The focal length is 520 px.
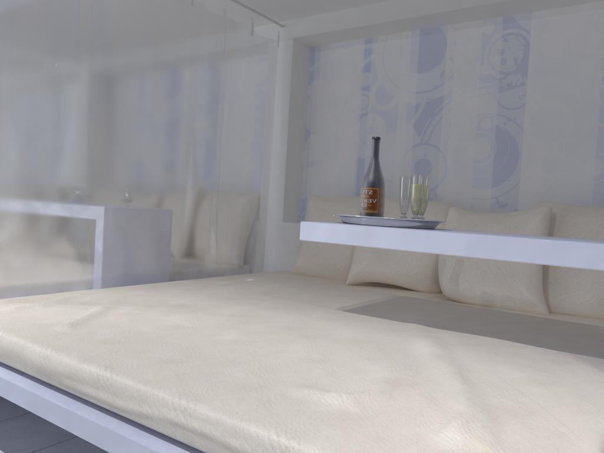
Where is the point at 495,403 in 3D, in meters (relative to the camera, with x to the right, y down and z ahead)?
(0.41, 0.37, 1.10)

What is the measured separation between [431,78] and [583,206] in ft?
3.67

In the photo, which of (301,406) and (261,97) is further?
(261,97)

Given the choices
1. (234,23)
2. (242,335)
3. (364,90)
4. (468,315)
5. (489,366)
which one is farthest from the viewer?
(364,90)

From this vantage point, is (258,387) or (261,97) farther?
(261,97)

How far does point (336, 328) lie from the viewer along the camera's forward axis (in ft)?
5.64

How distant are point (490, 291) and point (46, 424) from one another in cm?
186

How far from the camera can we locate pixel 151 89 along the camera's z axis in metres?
2.60

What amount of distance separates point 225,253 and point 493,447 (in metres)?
2.34

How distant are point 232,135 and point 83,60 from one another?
3.22 ft

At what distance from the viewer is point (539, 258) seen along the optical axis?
137cm

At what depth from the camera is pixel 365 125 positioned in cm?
327

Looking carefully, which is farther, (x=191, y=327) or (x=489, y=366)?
(x=191, y=327)

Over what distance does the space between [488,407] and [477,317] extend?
1.09m

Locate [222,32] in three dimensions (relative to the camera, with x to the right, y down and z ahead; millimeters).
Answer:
(-452, -1099, 2959)

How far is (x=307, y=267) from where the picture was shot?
10.0 ft

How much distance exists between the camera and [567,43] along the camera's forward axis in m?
2.62

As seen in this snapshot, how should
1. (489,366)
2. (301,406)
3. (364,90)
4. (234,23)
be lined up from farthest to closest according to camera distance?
1. (364,90)
2. (234,23)
3. (489,366)
4. (301,406)

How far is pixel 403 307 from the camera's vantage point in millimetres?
2225

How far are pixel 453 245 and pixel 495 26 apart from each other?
184 centimetres

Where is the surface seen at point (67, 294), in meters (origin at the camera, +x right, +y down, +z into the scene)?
(-0.93, 0.27, 2.07)

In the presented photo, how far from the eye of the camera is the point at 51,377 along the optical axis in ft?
4.25

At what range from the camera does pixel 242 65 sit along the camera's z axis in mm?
3101
